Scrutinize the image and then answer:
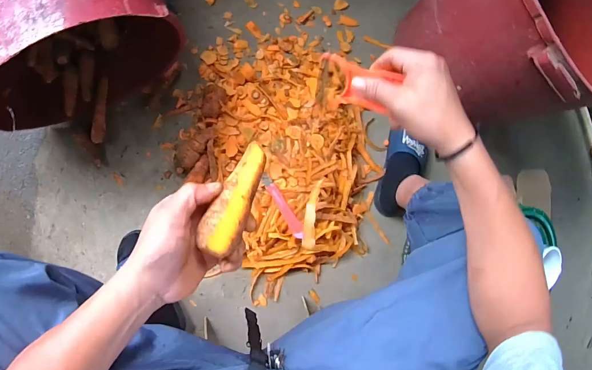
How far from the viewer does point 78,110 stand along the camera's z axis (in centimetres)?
67.9

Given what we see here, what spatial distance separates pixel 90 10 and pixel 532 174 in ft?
3.852

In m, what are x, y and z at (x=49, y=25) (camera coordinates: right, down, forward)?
(-0.338, -0.223, 0.364)

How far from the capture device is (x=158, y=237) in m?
0.281

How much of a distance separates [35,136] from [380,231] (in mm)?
898

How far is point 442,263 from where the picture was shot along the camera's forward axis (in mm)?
440

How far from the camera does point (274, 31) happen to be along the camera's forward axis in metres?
0.811

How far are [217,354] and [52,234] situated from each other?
566mm

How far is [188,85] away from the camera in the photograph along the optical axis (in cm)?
76.4

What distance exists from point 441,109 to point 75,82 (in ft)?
2.426

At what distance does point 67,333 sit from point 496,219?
0.418 meters

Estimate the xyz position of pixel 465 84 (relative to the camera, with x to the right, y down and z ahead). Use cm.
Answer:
(35.6, -19.3, 64.1)

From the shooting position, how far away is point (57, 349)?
23.8 centimetres

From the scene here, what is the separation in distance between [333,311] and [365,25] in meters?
0.728

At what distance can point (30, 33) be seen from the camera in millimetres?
356

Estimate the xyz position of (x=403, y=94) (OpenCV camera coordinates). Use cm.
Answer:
(10.8, -8.5, 32.5)

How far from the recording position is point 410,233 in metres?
0.602

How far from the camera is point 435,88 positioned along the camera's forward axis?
12.29 inches
